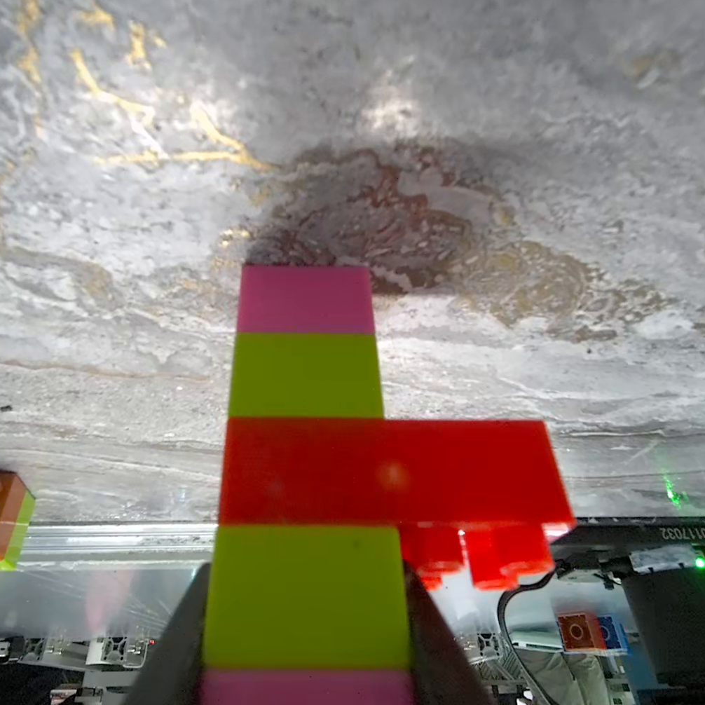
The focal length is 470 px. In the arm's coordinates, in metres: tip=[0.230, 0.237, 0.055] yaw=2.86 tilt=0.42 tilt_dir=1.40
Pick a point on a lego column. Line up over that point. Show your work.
Lego column: pixel (300, 617)
Where the gripper would land: (304, 342)
Error right in the picture ≈ -0.003 m
Error up in the picture ≈ 0.027 m (measured in the arm's xy plane; from this camera angle, the point appears below the landing spot)
Picture right, in the arm's axes = (cos(yaw), sin(yaw)) = (cos(2.86), sin(2.86)) = (-0.961, 0.278)
Picture up, in the arm's axes = (-sin(yaw), cos(yaw)) = (-0.278, -0.961)
Move = error right * picture right + error up * picture up = -0.003 * (-0.961, 0.278) + 0.027 * (-0.278, -0.961) = (-0.005, -0.027) m
Goal = tip + move = (0.230, 0.237) + (-0.005, -0.027) = (0.225, 0.210) m
Distance to move = sqrt((-0.005)^2 + (-0.027)^2) = 0.027 m
Already lined up (within 0.02 m)? 0.027 >= 0.02, so no
